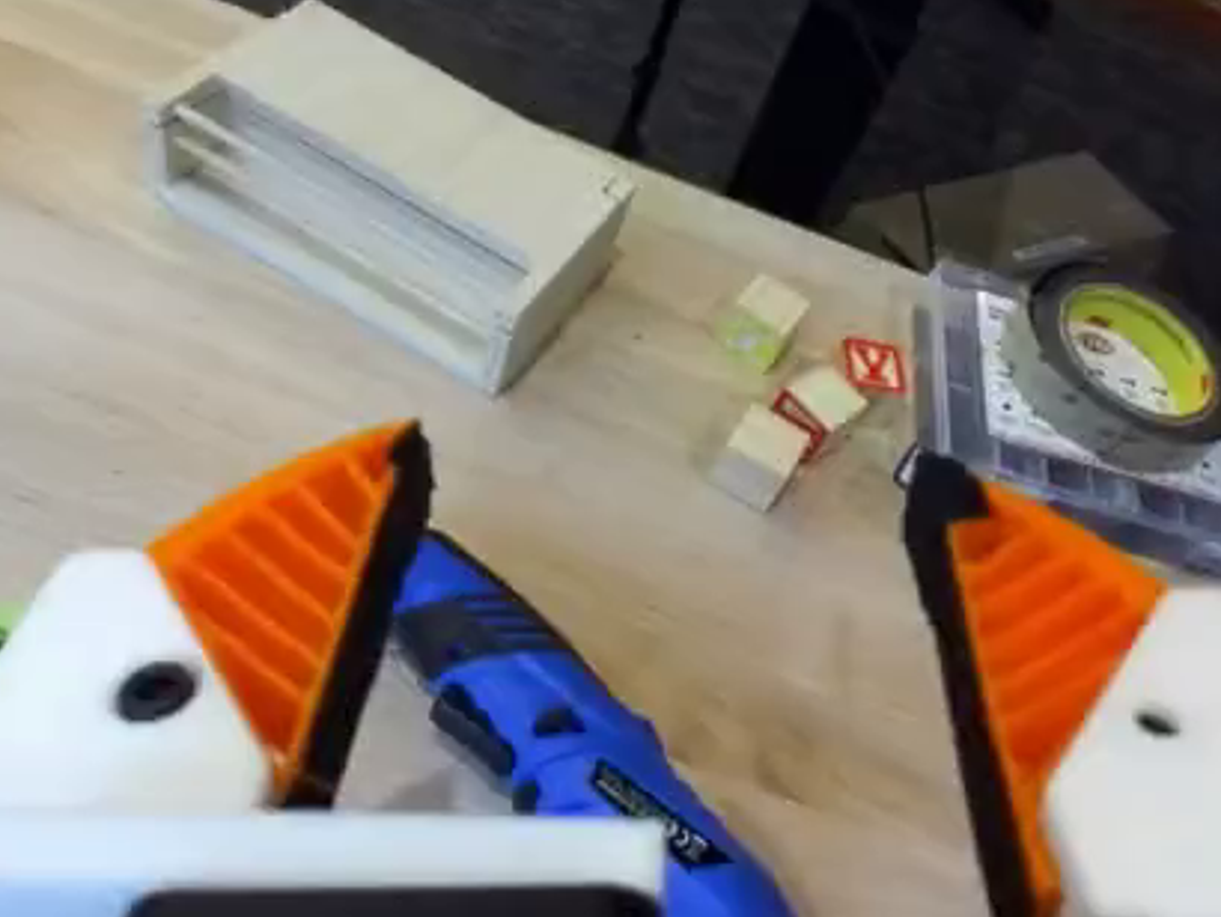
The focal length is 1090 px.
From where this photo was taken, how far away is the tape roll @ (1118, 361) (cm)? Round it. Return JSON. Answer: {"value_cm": 55}
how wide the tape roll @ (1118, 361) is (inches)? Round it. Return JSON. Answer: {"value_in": 4}
